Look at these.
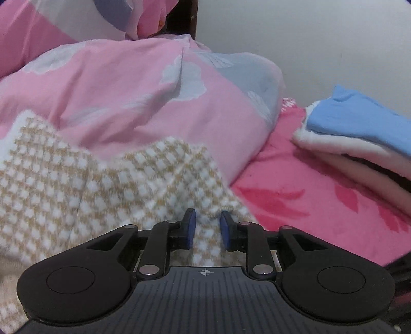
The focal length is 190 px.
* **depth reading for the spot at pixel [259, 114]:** 25.8 cm
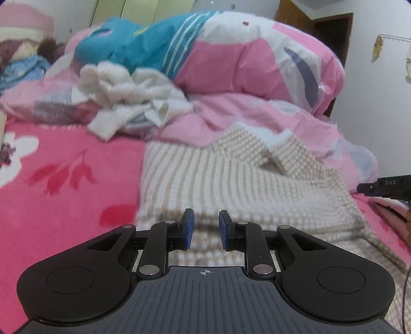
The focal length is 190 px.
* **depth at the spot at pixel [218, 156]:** 34.5 cm
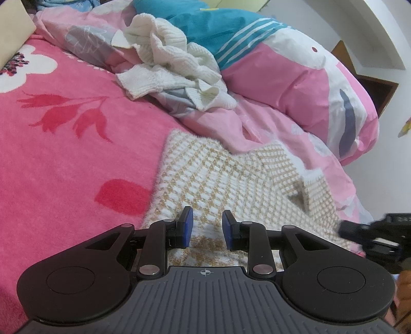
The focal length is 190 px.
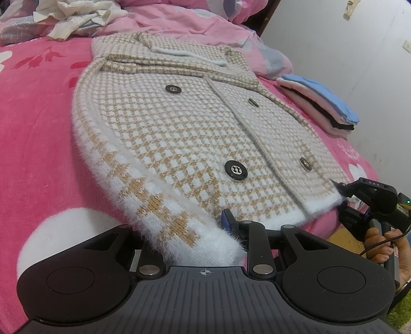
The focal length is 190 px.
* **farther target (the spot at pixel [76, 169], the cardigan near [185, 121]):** the cardigan near [185, 121]
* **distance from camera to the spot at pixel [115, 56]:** 27.8 cm
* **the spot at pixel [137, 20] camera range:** 47.4 cm
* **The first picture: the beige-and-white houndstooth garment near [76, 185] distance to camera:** 10.6 cm
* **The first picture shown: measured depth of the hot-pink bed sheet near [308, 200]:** 19.1 cm
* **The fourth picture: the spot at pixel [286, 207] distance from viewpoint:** 19.2 cm
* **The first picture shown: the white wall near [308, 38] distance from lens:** 82.4 cm
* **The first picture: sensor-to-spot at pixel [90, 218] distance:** 10.6 cm
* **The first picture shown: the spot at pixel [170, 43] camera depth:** 25.2 cm
